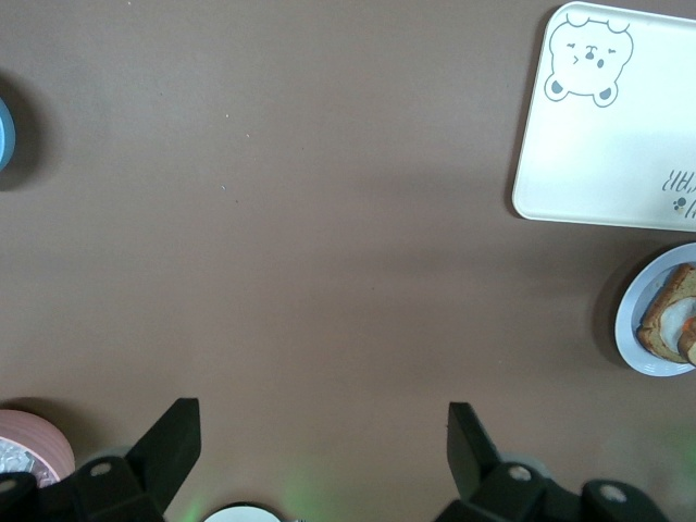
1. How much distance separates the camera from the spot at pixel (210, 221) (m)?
~0.531 m
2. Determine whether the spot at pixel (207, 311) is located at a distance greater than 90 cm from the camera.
no
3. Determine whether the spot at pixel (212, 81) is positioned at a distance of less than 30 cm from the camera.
no
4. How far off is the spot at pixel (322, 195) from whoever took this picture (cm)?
~54.0 cm
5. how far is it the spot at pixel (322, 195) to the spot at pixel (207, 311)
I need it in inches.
~8.6 in
